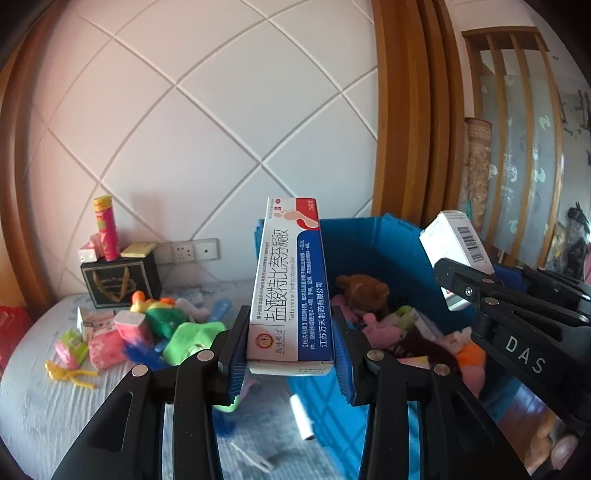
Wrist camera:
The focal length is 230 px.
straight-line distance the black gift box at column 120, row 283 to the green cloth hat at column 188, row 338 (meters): 0.41
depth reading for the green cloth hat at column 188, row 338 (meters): 0.42
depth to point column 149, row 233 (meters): 0.70
